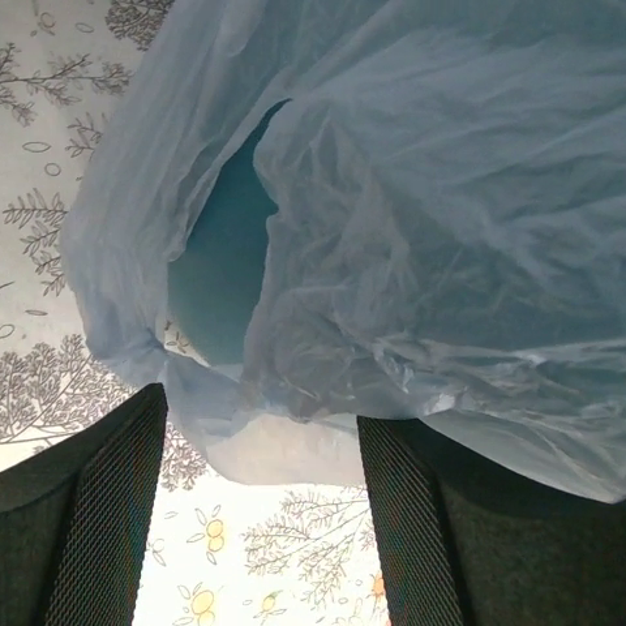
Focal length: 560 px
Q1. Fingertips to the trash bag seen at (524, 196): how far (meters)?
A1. 0.080 m

